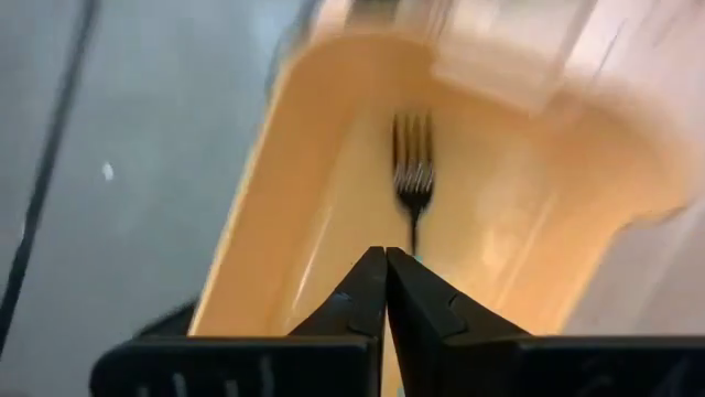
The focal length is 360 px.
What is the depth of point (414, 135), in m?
0.200
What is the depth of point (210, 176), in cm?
70.4
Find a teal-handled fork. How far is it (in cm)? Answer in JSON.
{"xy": [413, 181], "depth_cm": 20.1}
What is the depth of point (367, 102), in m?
0.200
